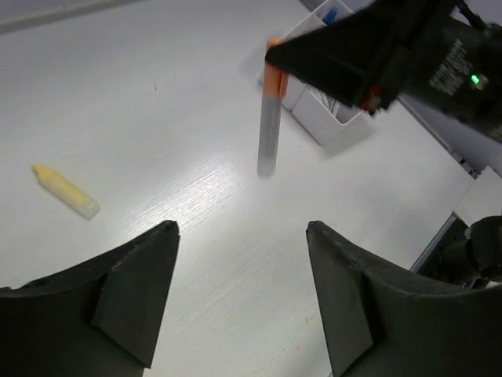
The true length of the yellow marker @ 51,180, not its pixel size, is 10.3 cm.
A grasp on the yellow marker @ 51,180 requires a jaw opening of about 2.4 cm.
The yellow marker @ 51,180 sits 39.1 cm from the camera.
